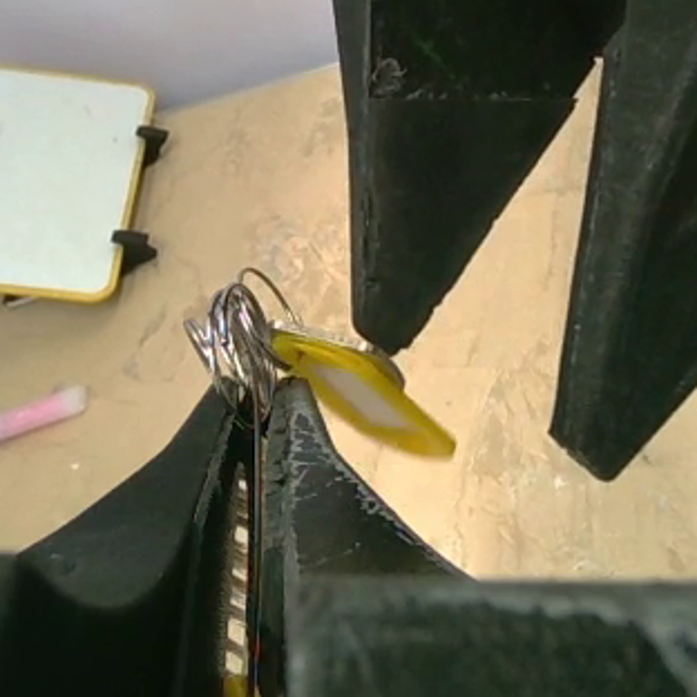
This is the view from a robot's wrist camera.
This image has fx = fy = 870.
Query: Holding which one near the lens would still let the robot see more of the scene, the small whiteboard at (10,193) or the yellow tag at (351,380)?
1) the yellow tag
2) the small whiteboard
Result: 1) the yellow tag
Query: Would the small whiteboard at (10,193) get closer to the centre if the camera's view shifted left?
1) no
2) yes
Result: 2) yes
